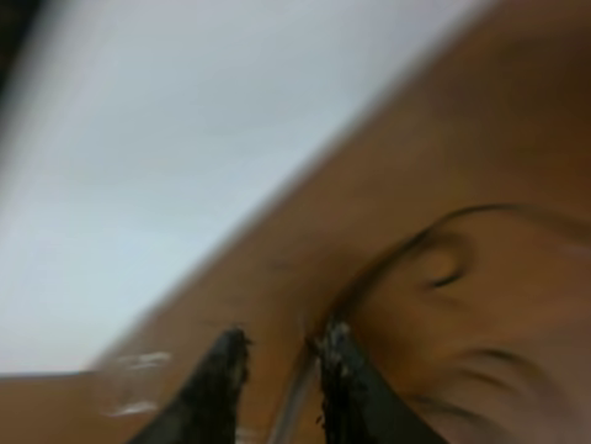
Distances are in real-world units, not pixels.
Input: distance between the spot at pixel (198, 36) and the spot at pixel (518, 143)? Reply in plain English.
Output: I'd say 35.4cm.
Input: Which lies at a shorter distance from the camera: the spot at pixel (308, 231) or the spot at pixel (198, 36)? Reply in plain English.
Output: The nearer one is the spot at pixel (198, 36).
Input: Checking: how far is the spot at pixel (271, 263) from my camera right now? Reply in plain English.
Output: I'd say 63.4cm.
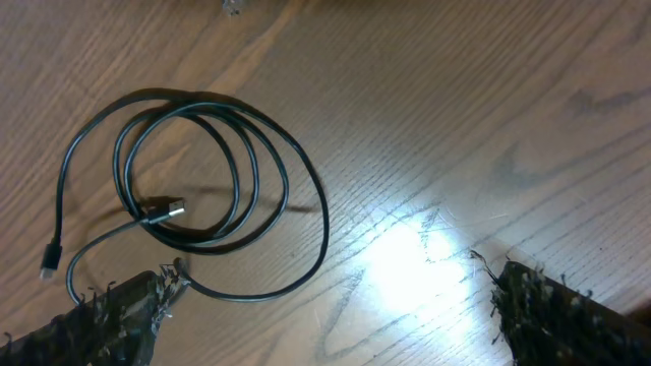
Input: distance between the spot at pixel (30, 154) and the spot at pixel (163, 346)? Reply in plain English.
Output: I'd say 21.8cm.
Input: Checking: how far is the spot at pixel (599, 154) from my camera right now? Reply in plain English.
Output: I'd say 25.0cm.
